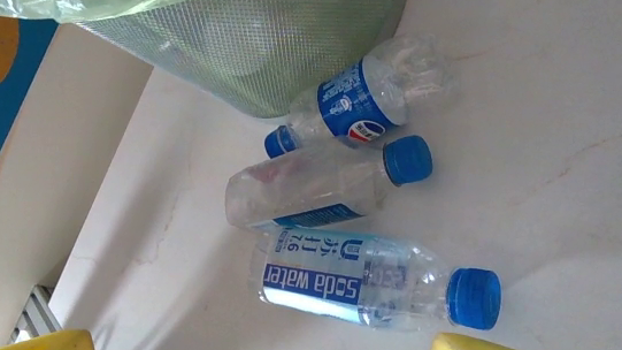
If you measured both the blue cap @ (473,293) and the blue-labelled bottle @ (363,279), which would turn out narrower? the blue cap
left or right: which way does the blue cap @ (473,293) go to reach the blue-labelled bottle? left
